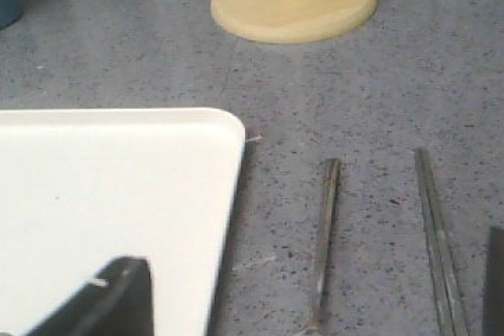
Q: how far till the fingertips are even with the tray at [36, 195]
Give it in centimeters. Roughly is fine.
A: Around 28 cm forward.
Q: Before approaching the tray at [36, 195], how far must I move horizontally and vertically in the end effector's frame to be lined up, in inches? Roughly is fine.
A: It's 7 in to the left and 5 in down in the gripper's frame.
